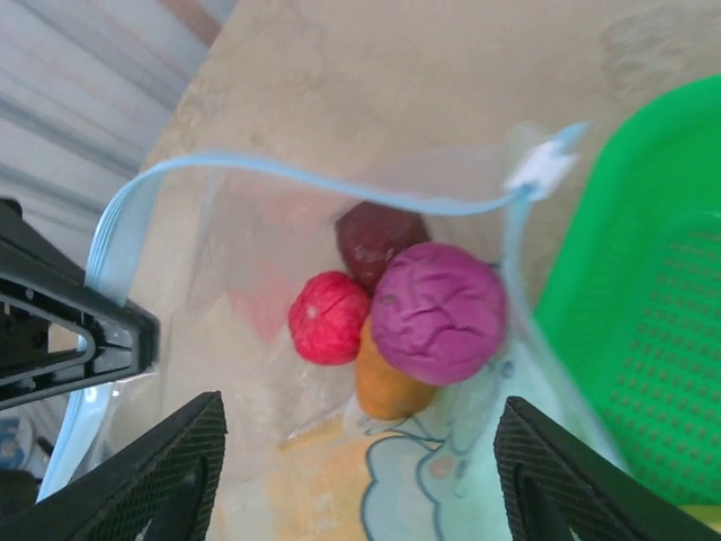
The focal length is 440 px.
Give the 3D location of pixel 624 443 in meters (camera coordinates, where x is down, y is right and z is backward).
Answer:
(0.108, 0.164, -0.271)

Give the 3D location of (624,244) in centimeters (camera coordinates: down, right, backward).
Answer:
(-1.3, 15.1, -24.9)

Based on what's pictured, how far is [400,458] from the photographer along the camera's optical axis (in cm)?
24.2

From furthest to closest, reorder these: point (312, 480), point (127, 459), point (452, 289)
1. point (312, 480)
2. point (452, 289)
3. point (127, 459)

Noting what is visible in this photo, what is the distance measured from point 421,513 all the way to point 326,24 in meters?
0.482

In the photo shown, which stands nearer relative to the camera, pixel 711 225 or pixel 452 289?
pixel 452 289

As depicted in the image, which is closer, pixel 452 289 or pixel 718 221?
pixel 452 289

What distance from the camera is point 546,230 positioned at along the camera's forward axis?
1.076 feet

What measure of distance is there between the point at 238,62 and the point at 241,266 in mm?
267

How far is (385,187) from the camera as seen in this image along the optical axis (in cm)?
40.1

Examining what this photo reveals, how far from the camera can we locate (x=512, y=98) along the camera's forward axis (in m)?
0.367

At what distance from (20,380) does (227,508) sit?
0.303m

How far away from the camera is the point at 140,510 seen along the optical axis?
2.51 inches

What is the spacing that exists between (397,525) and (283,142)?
1.252 feet

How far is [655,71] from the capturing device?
1.055 feet

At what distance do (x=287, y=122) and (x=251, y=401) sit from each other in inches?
11.40

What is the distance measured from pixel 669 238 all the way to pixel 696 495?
0.153 metres

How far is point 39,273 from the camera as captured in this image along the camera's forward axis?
12.0 cm

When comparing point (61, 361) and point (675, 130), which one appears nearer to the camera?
point (61, 361)

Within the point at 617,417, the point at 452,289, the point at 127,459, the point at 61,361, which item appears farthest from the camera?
the point at 617,417

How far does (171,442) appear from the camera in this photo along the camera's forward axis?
0.239ft

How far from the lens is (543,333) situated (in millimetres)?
217

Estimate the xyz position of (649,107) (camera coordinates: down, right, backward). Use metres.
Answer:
(-0.083, 0.152, -0.229)
